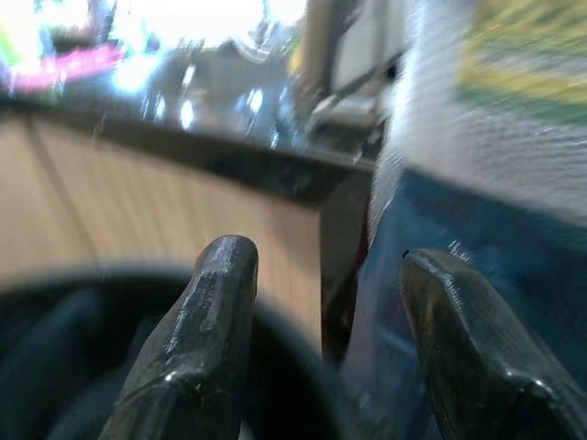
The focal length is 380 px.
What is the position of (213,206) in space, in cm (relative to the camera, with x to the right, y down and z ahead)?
(-15.3, -2.2, 68.7)

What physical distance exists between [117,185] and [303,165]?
548 mm

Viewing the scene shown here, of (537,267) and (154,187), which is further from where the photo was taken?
(154,187)

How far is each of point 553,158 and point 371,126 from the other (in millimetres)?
322

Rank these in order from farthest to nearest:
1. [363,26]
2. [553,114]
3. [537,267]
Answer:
[363,26], [537,267], [553,114]

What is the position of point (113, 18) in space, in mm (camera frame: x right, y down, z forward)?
(-620, -676, 1255)

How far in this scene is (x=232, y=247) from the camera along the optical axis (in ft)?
0.287

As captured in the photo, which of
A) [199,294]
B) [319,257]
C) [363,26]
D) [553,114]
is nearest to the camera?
[199,294]

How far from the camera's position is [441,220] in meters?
0.324

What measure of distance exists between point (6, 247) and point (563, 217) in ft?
3.732

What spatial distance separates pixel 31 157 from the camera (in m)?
0.949

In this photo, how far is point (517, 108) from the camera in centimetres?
22.5

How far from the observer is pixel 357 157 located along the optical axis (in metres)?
0.470

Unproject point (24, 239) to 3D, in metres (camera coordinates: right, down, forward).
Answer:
(-0.692, 0.055, 0.943)

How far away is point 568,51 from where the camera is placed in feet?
0.637

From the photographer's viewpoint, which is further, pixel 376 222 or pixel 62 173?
pixel 62 173

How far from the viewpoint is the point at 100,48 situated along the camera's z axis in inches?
50.39

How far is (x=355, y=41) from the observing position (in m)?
0.428

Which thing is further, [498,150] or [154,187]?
[154,187]

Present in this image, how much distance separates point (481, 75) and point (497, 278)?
0.165 meters

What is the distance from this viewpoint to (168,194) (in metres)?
0.769

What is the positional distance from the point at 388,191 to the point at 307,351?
267mm

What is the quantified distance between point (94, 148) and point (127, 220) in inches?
7.02
